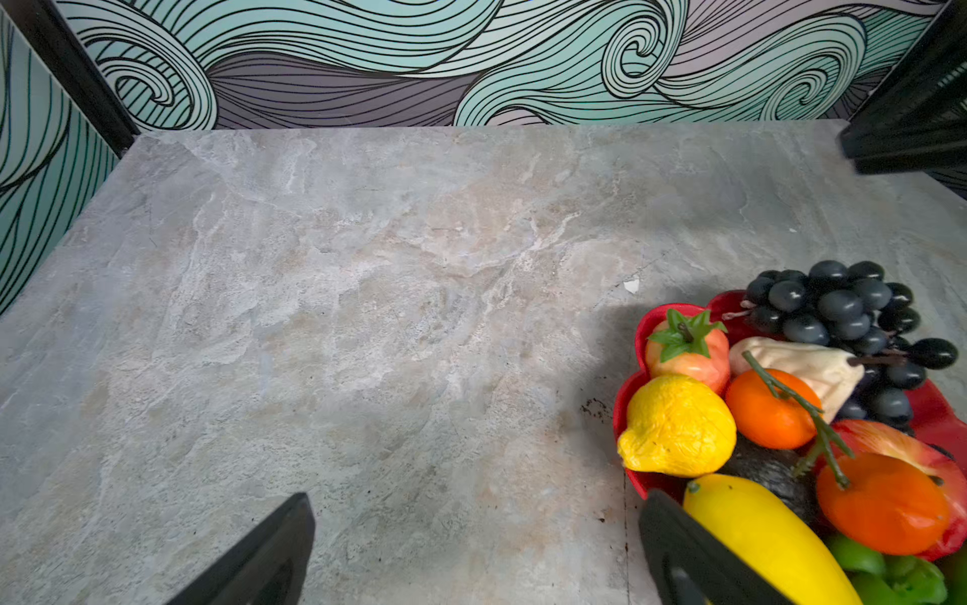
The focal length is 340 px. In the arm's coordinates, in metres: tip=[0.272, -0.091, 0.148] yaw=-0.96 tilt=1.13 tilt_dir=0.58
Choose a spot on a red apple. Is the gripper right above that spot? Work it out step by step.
Red apple: pixel (868, 435)
Where the gripper would land: (461, 550)
Offset right in the picture ≈ 0.241 m
Offset up in the picture ≈ 0.050 m
Picture right, in the arm's axes = (cos(yaw), sin(yaw)) = (cos(-0.96), sin(-0.96)) = (0.574, -0.819)
Picture up, in the arm's axes = (-sin(yaw), cos(yaw)) = (0.819, 0.574)
Move = offset right × picture right + offset up × picture up = 0.241 × (0.574, -0.819) + 0.050 × (0.819, 0.574) = (0.179, -0.169) m
New position = tip + move = (0.272, -0.091) + (0.179, -0.169) = (0.451, -0.260) m
Length of the move = √(0.179² + (-0.169)²) = 0.246 m
Lined up (within 0.02 m)? 0.246 ≥ 0.02, so no
